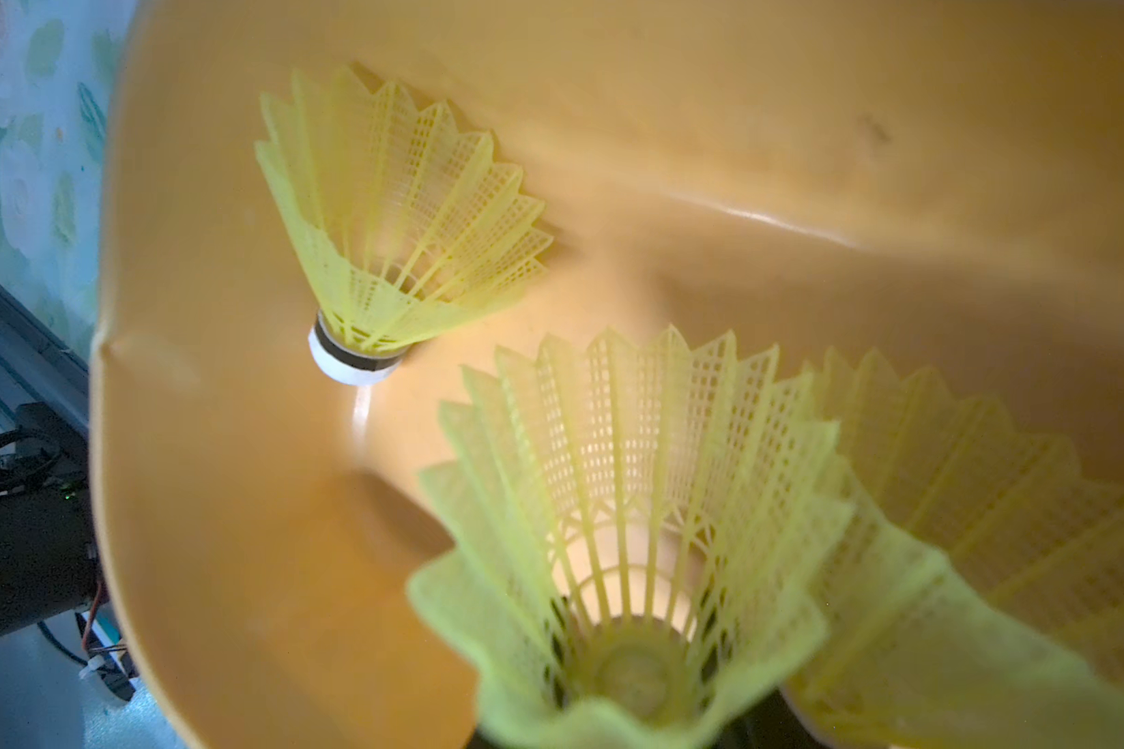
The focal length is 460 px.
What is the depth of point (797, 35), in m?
0.095
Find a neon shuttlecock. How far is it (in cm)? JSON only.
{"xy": [408, 218], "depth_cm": 13.0}
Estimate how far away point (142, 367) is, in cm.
11.4
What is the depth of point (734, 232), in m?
0.107
